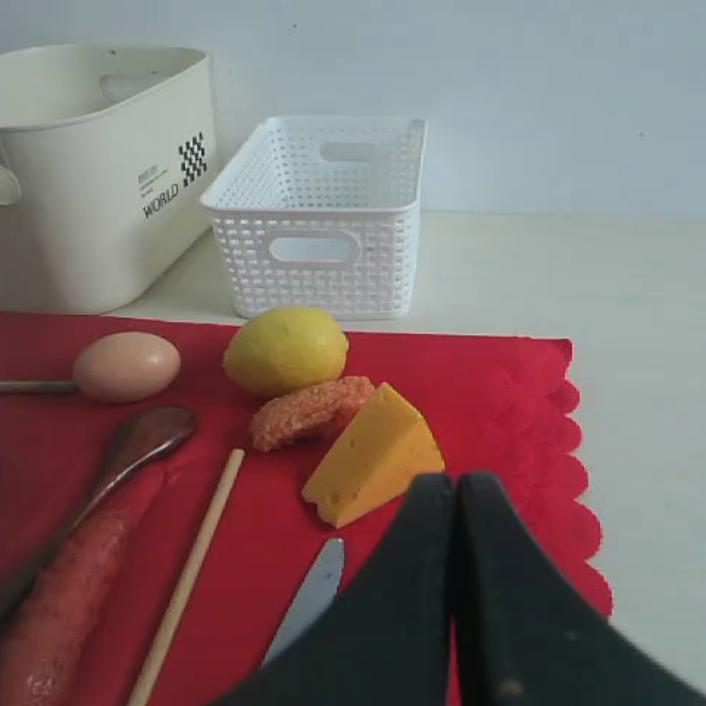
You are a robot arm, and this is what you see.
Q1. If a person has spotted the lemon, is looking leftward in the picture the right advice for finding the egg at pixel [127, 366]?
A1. Yes

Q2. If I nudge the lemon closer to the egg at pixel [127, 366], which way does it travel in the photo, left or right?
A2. Left

